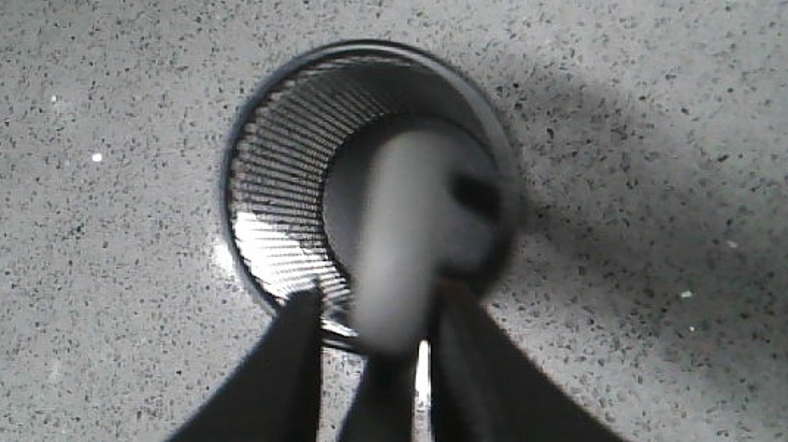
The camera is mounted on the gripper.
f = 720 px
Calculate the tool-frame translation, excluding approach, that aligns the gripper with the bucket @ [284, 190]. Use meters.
left: 0.032 meters; down: 0.036 meters

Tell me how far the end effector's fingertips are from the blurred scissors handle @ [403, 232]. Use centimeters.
1.8 centimeters

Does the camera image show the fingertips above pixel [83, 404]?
yes

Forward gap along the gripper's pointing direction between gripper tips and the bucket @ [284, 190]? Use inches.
5.5 inches

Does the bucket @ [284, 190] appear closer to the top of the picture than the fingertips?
yes

